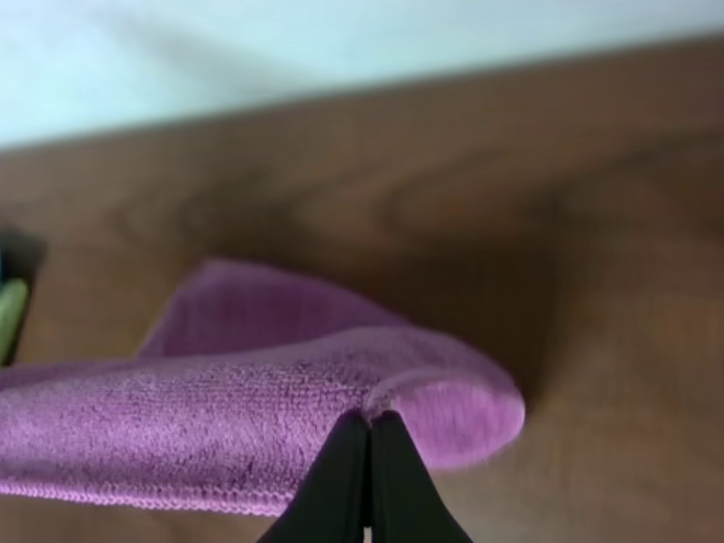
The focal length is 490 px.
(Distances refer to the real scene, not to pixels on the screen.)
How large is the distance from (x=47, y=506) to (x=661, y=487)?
1.499 feet

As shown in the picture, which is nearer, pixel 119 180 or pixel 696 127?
pixel 696 127

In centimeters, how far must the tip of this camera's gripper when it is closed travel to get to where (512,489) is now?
20.5

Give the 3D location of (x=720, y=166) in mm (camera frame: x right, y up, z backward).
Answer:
(196, 57, -264)

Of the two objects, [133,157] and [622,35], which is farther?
[133,157]

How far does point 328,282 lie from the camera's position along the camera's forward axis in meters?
0.352

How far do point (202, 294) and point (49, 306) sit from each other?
0.211 metres

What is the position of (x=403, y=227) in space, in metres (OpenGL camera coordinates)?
(0.029, 0.031, -0.339)

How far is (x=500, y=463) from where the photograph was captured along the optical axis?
0.886 ft

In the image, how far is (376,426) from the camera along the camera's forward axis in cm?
8.5

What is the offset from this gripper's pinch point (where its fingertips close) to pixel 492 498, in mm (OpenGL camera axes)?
(71, -90, -172)

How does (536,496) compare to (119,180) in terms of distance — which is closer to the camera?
(536,496)

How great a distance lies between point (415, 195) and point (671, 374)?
7.34 inches

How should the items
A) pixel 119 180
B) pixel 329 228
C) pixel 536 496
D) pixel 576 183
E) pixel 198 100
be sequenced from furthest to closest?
1. pixel 119 180
2. pixel 198 100
3. pixel 329 228
4. pixel 576 183
5. pixel 536 496

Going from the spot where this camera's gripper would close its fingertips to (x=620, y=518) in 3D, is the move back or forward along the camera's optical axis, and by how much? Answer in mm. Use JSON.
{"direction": "forward", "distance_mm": 145}

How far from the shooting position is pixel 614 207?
28.1cm

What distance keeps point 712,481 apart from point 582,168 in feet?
0.586

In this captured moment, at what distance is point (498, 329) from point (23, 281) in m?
0.497

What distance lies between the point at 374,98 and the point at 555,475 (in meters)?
0.288

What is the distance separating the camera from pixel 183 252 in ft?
1.395

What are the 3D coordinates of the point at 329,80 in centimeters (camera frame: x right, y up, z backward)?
(-2.6, 15.6, -39.9)

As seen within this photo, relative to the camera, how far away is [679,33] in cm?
29.3

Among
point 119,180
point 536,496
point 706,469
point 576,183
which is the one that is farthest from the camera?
point 119,180

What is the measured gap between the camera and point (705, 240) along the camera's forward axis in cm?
25.7

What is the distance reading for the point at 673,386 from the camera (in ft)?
0.805

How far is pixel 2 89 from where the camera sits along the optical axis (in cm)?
50.9

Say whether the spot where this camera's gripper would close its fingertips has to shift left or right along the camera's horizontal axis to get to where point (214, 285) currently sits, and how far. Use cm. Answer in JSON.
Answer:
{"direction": "left", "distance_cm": 11.6}
